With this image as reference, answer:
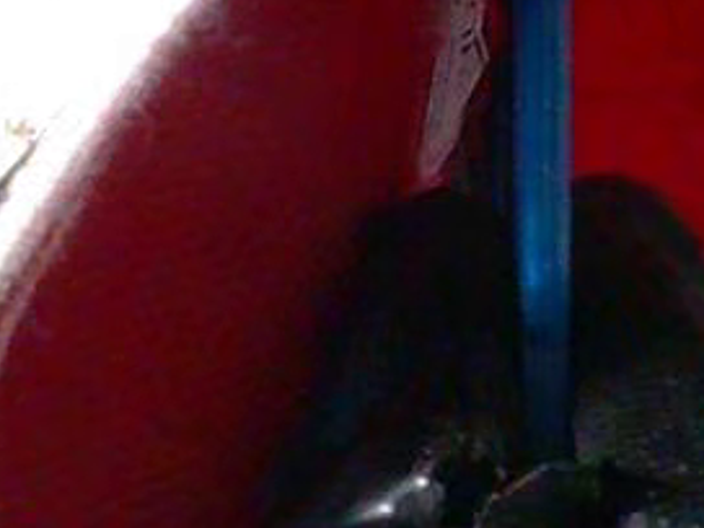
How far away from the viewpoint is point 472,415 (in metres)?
0.064

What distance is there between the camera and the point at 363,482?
62 millimetres

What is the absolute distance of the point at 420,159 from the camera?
0.091 m

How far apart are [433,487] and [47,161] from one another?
0.090 feet

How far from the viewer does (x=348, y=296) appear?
80 millimetres

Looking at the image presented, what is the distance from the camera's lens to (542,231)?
0.234 feet

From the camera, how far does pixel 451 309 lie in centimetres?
7.0

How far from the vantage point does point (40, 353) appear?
2.49 inches

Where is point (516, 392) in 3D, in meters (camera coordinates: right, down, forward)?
(0.011, 0.008, 0.068)

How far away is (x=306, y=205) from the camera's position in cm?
7.4

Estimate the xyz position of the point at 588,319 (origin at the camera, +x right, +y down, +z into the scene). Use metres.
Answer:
(0.016, 0.004, 0.071)

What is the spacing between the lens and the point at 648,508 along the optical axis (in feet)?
0.201

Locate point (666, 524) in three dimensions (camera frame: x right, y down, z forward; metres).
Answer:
(0.018, 0.015, 0.060)
